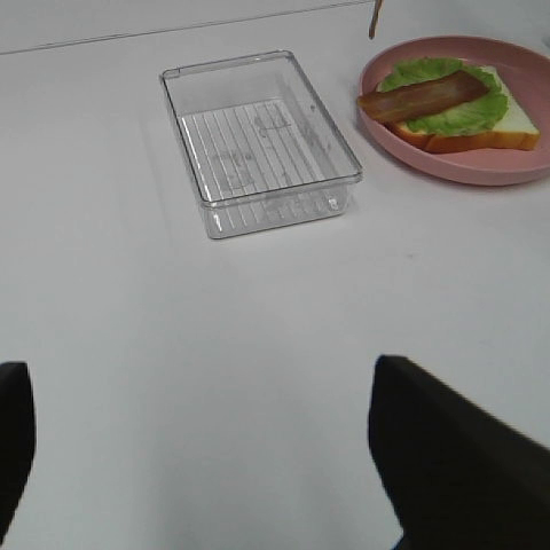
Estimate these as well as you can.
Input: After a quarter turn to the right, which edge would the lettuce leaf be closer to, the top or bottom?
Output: bottom
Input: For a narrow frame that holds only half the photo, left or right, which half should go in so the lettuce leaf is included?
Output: right
